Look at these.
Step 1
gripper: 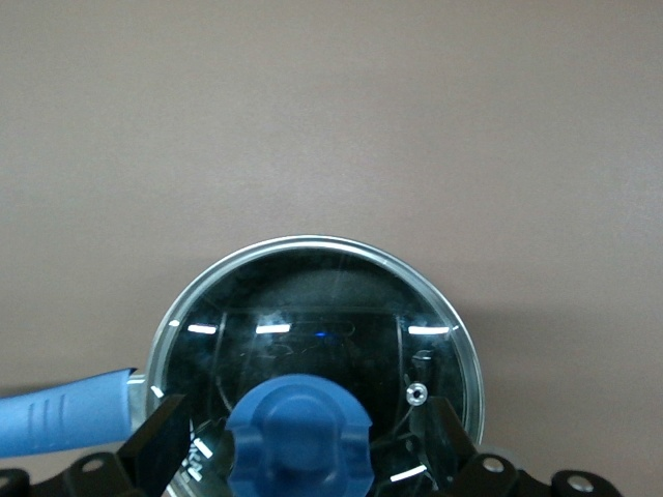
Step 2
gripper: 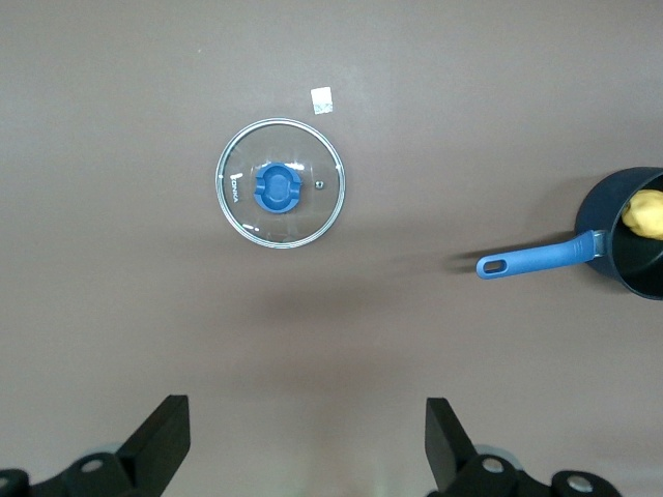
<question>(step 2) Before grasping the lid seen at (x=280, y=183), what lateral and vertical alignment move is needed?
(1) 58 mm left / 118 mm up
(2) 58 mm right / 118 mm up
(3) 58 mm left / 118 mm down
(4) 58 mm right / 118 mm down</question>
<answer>1</answer>
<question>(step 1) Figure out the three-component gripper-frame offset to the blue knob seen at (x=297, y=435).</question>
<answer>4 mm left / 10 mm down / 6 mm back</answer>
